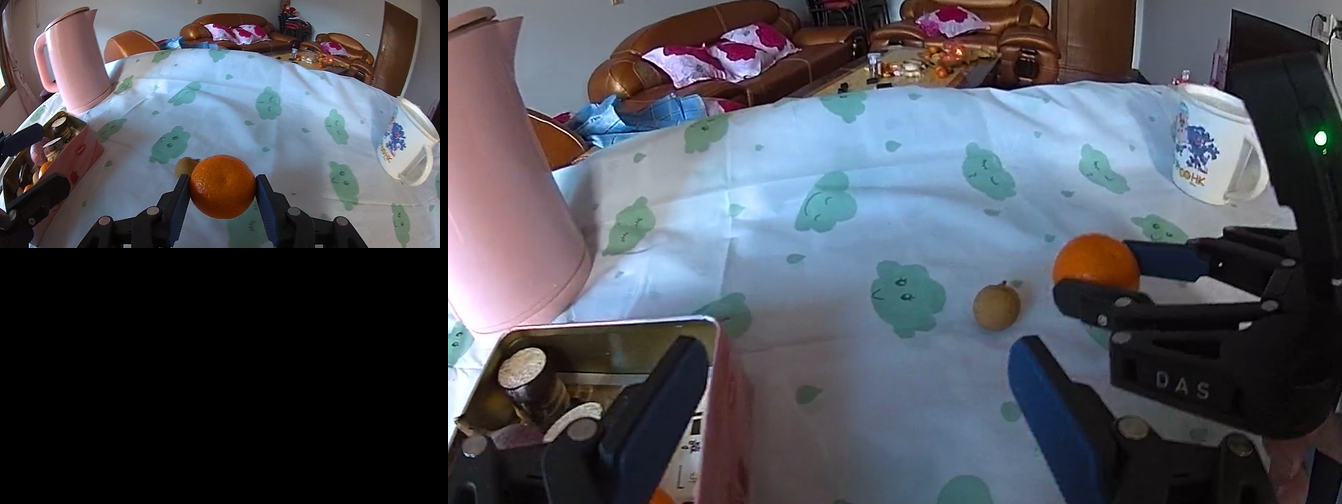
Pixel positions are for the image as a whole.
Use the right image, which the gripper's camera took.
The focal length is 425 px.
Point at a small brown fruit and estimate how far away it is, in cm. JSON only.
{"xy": [997, 305], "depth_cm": 21.4}
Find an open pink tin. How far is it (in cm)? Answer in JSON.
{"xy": [729, 479], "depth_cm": 13.7}
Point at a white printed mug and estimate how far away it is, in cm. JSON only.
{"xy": [1207, 150], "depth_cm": 28.2}
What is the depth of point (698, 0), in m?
2.822
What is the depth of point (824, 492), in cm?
15.4
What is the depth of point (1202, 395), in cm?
8.4
